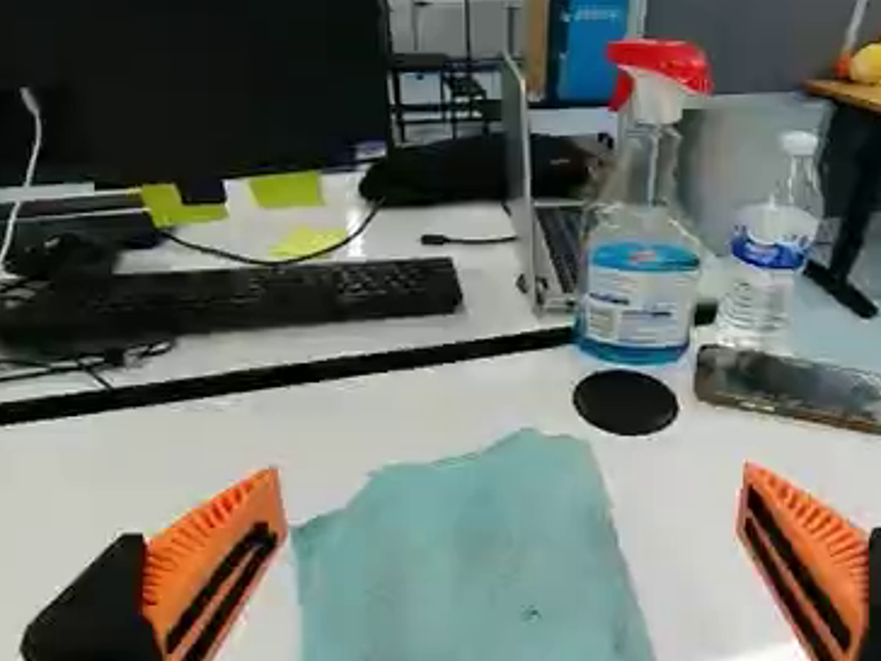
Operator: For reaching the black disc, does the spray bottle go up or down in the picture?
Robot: Down.
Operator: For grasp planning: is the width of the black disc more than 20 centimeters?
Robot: No.
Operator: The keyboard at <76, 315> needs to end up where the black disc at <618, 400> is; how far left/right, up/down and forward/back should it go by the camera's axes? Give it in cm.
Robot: 51.2 centimeters right / 7.7 centimeters down / 5.5 centimeters back.
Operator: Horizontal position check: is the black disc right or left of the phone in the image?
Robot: Left.
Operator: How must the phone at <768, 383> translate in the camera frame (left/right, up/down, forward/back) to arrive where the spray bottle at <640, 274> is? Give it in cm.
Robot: 11.4 centimeters left / 9.3 centimeters up / 1.0 centimeters back.
